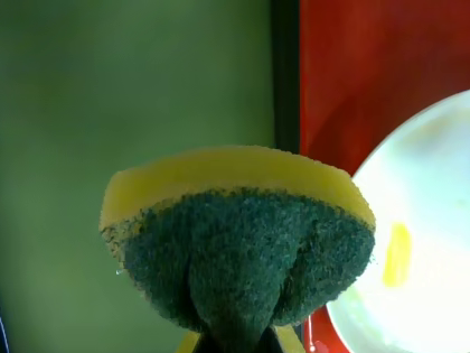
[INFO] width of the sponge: 4.4 cm
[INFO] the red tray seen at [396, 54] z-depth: 19.1 cm
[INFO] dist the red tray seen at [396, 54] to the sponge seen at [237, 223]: 17.1 cm
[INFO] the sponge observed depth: 6.6 cm
